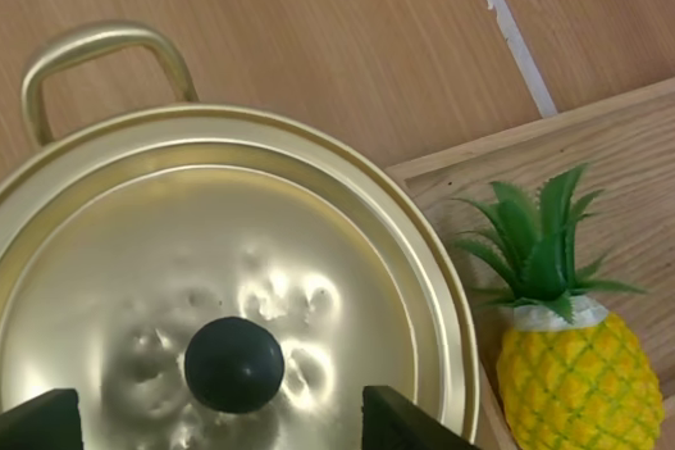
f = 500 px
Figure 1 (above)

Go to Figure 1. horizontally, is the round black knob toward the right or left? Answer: left
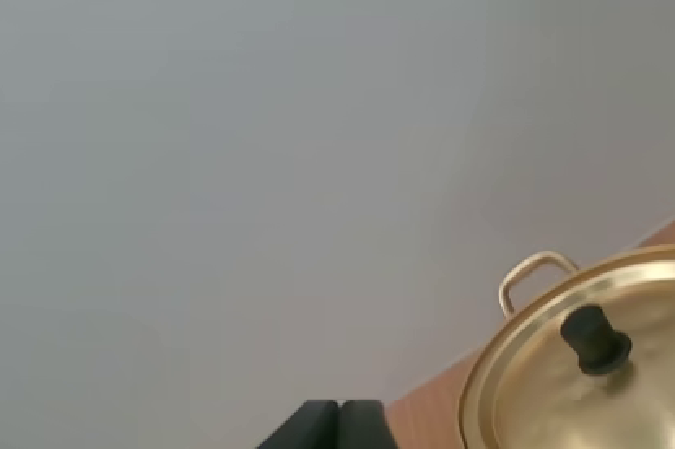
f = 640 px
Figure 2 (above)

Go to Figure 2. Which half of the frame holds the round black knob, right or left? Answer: right
